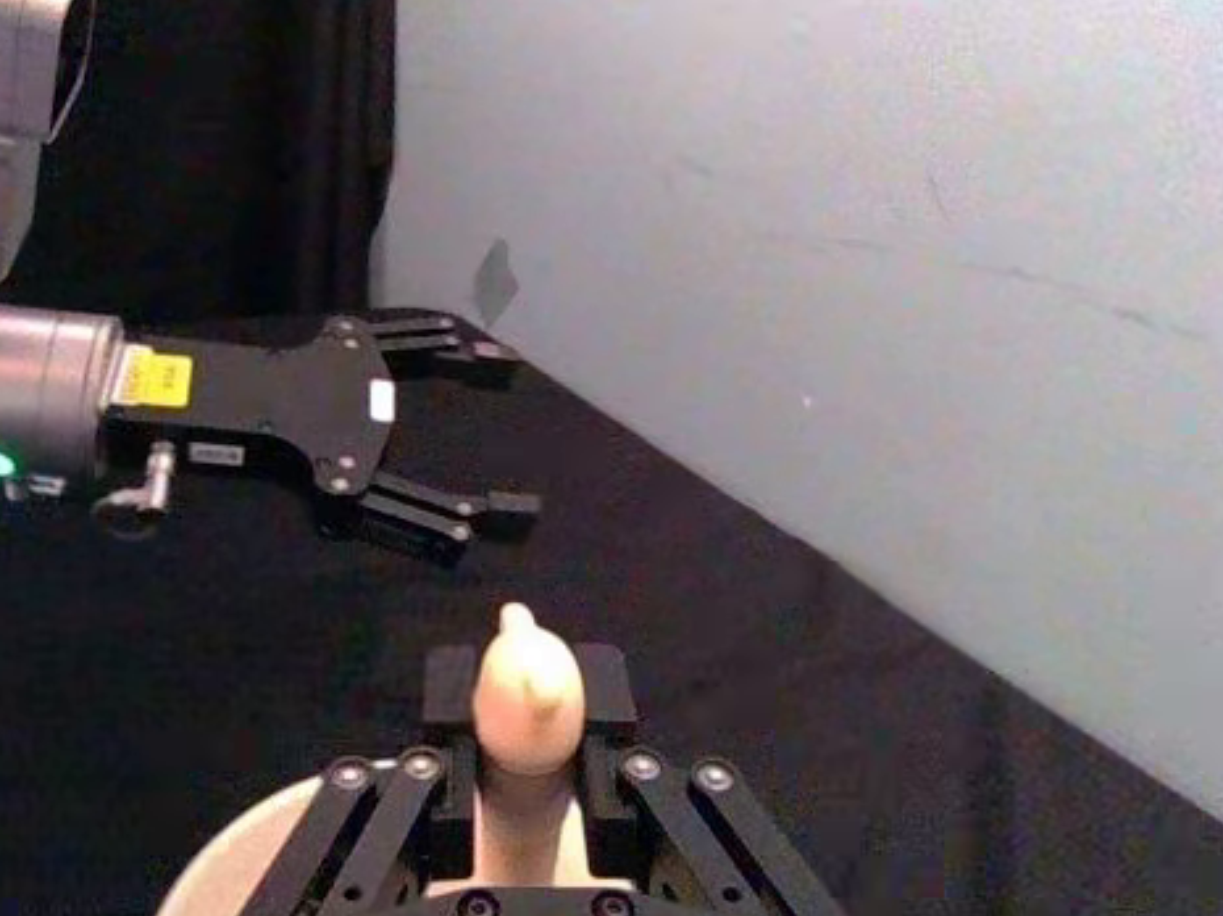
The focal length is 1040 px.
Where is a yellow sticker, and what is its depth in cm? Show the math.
Position in the image: (151, 377)
Edges: (118, 373), (189, 380)
Apparent size = sqrt((189 - 118)^2 + (380 - 373)^2) = 71 px
Actual size ≈ 2.3 cm
Distance = focal length * actual size / apparent size = 1040 * 2.3 / 71 = 33.7 cm
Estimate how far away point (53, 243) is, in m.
0.88
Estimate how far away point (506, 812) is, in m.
0.15
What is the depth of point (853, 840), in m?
0.37
